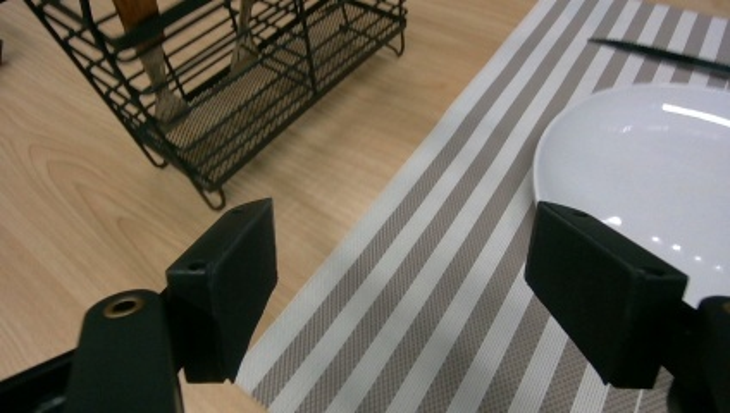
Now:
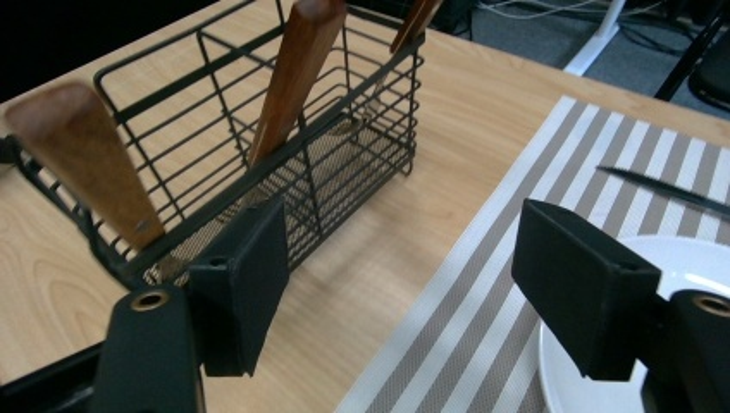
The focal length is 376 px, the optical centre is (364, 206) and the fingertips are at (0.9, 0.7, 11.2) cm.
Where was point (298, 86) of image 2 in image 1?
out of view
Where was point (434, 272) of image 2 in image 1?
[428, 134]
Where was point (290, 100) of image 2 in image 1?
out of view
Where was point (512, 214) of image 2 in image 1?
[503, 84]
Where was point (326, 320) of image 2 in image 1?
[326, 176]
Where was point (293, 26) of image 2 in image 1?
out of view
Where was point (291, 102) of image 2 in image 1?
out of view
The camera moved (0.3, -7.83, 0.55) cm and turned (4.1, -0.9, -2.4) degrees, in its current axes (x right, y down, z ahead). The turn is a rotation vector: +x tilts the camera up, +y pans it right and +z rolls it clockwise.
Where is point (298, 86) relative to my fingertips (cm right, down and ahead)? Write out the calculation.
Same point in image 1: out of view, so can't triangulate
Estimated depth ≈ 12.6 cm
Right of the camera = (x - centre x) × depth / focal length = (298 - 364) × 12.6 / 376 = -2.2 cm
Down from the camera = (y - centre y) × depth / focal length = (86 - 206) × 12.6 / 376 = -4.0 cm
From the fingertips = (right, down, depth) - fingertips = (-2.2, -4.0, 12.6) - (0.9, 0.7, 11.2) = (-3.1, -4.7, 1.4) cm
If I closed now, would that point be between the fingertips? no
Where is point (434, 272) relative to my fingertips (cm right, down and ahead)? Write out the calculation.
Same point in image 1: (428, 134)
Lens distortion: small
Corrected for the turn = (428, 134) rotated by (-4.1, 0.9, 2.4) degrees = (436, 164)
Parallax in y = 164 - 272 = -108 px
Pixels from centre = 164 - 206 = -42 px
Depth = (focal length × move down - pixels from centre × move ahead) / parallax = (376 × (-7.83) - (-42) × 0.55) / (-108) = (-2944.08 - (-23.1)) / (-108) = -2920.98 / (-108) = 27.0 cm
Right of the camera = (x - centre x) × depth / focal length = (434 - 364) × 27.0 / 376 = 5.0 cm
Down from the camera = (y - centre y) × depth / focal length = (272 - 206) × 27.0 / 376 = 4.7 cm
From the fingertips = (right, down, depth) - fingertips = (5.0, 4.7, 27.0) - (0.9, 0.7, 11.2) = (4.1, 4.0, 15.8) cm
If I closed now, would that point be between the fingertips? no
